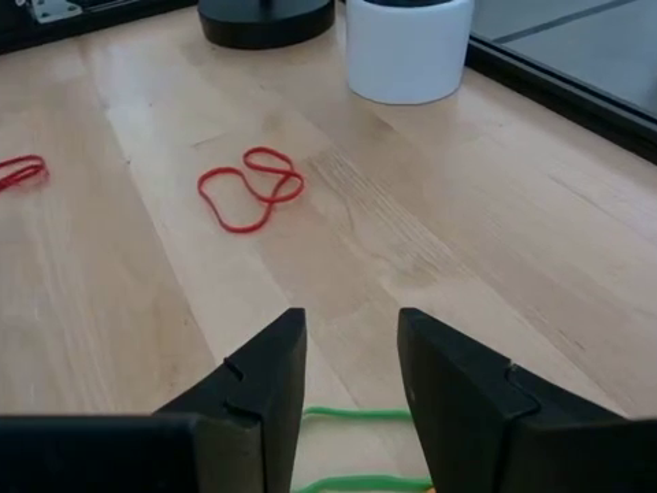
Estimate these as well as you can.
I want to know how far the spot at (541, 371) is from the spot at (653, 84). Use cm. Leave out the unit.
233.5
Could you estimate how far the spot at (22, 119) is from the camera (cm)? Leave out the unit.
38.1
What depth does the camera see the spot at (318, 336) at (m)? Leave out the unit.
0.219
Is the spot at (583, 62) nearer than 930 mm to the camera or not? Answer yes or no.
no
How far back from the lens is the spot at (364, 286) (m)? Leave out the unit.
0.238
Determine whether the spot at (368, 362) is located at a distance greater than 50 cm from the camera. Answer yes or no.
no
